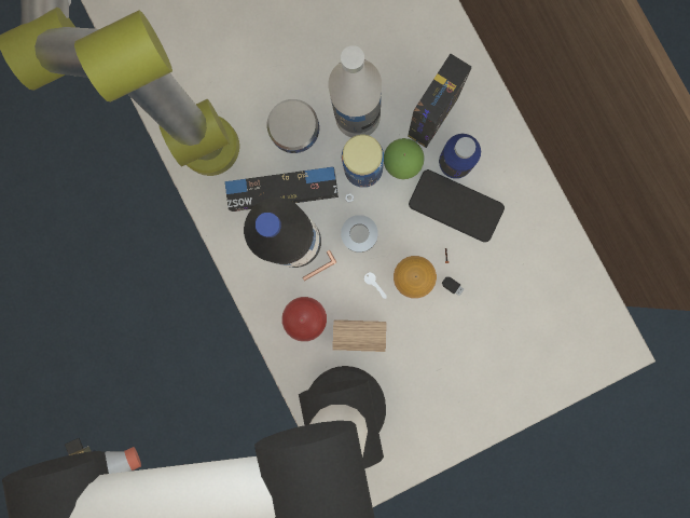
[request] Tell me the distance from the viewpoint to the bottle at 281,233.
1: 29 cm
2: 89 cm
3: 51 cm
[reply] 2: 89 cm
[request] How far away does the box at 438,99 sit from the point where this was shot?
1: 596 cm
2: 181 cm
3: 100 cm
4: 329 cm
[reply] 3: 100 cm
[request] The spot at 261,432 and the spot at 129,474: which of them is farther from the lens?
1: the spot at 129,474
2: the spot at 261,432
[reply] 2: the spot at 261,432
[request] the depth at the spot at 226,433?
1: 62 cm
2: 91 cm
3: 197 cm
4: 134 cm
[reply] 3: 197 cm
